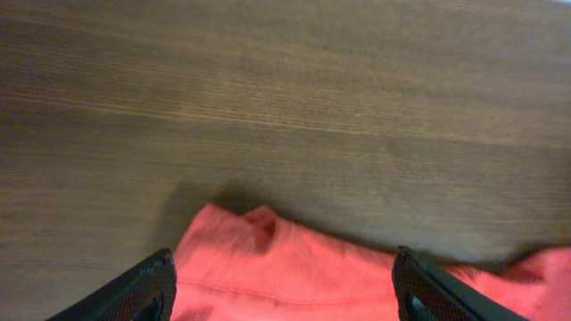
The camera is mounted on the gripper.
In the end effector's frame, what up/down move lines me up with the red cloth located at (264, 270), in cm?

The gripper should go 7.3 centimetres down.

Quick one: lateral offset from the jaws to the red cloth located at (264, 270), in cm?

I'd say 1.3 centimetres left.

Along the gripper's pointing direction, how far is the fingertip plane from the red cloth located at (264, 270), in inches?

Looks like 2.6 inches.

